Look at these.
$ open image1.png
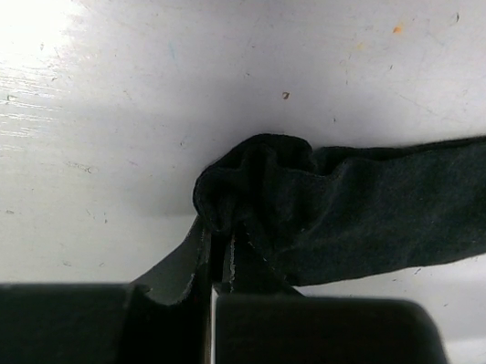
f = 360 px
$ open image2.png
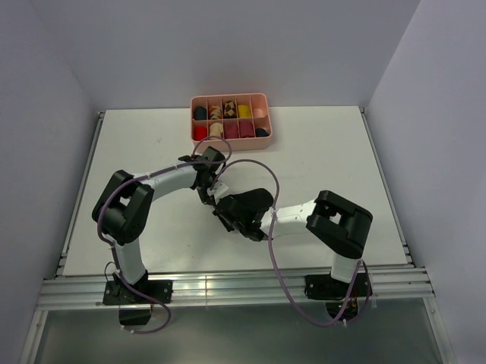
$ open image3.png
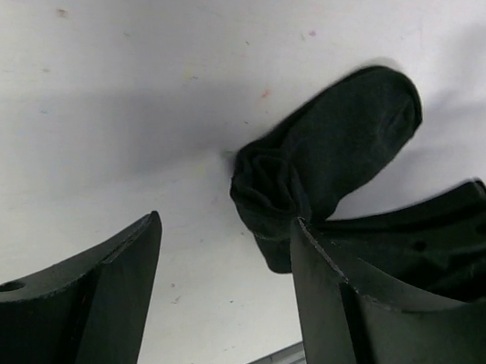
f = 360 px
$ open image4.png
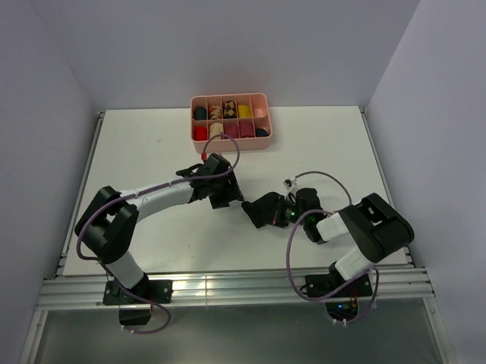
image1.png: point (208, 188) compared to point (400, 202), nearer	point (208, 188)
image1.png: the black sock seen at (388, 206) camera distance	177 mm
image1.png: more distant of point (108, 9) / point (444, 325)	point (444, 325)
